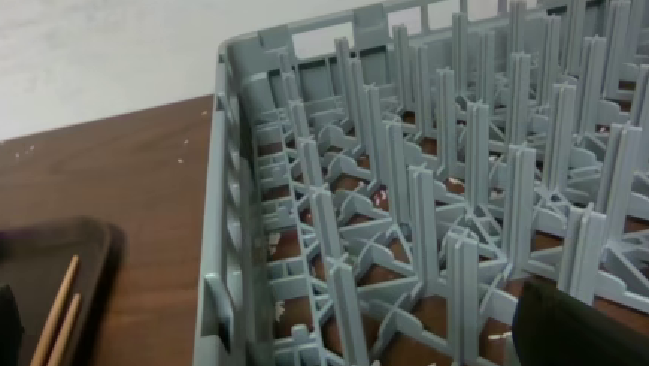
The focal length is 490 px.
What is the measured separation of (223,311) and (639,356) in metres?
0.16

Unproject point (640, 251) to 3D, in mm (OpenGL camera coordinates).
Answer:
(176, -38, -296)

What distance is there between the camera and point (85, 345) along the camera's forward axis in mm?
303

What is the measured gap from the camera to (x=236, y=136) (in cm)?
33.2

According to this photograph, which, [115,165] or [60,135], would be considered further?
[60,135]

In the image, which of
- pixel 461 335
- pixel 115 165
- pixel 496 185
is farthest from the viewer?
pixel 115 165

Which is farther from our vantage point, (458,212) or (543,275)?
(458,212)

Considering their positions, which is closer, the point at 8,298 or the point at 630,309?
the point at 8,298

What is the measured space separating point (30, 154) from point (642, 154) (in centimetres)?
59.2

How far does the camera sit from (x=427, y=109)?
17.51 inches

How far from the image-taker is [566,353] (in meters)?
0.07

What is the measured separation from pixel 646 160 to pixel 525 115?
0.08m

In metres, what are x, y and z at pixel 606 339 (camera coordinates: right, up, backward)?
(0.038, -0.021, -0.073)

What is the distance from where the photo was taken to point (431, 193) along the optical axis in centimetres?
26.0

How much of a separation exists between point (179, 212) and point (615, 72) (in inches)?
15.29

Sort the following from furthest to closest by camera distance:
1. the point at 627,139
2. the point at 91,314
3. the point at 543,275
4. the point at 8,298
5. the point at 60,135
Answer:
the point at 60,135
the point at 91,314
the point at 543,275
the point at 627,139
the point at 8,298

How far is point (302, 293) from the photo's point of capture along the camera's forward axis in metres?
0.30

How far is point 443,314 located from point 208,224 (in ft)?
0.47

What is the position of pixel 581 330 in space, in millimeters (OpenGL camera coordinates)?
(38, -22, -78)

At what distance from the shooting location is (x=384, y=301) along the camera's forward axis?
28.6cm

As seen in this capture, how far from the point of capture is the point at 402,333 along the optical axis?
0.27 m

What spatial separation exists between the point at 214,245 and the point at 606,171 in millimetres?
220

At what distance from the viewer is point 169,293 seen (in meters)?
0.33
